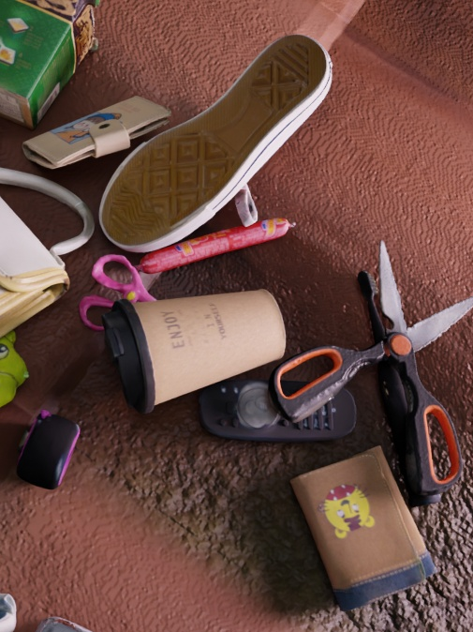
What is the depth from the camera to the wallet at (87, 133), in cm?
74.1
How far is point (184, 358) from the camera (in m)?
0.646
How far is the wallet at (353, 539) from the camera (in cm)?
70.9
